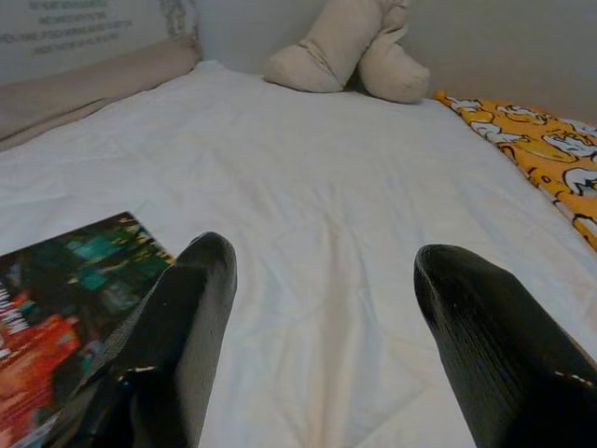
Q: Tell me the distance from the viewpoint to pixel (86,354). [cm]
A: 23.7 cm
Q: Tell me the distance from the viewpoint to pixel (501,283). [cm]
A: 7.3 cm
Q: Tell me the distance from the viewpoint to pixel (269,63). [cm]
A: 105.7 cm
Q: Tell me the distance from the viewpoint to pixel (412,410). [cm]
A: 25.6 cm
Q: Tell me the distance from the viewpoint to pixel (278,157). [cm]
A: 60.6 cm
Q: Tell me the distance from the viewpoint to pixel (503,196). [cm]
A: 58.8 cm
